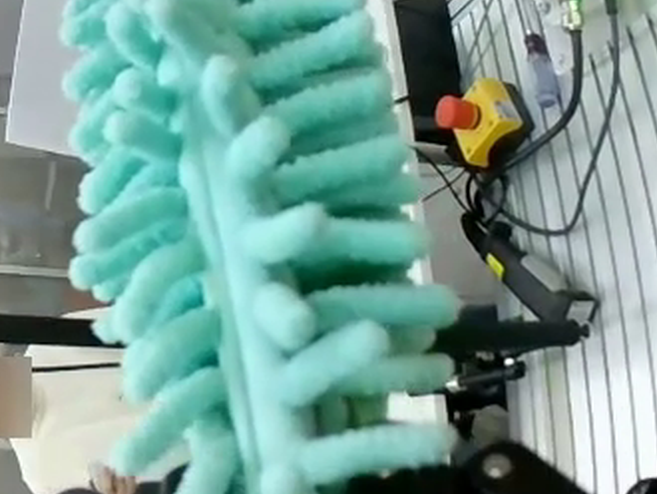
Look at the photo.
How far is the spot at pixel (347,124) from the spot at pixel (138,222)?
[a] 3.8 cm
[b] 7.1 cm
[a]
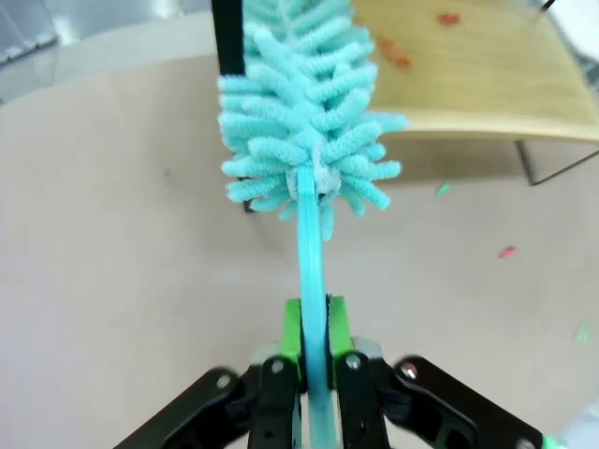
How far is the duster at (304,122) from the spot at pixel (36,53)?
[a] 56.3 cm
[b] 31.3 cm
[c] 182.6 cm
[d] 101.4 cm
[c]
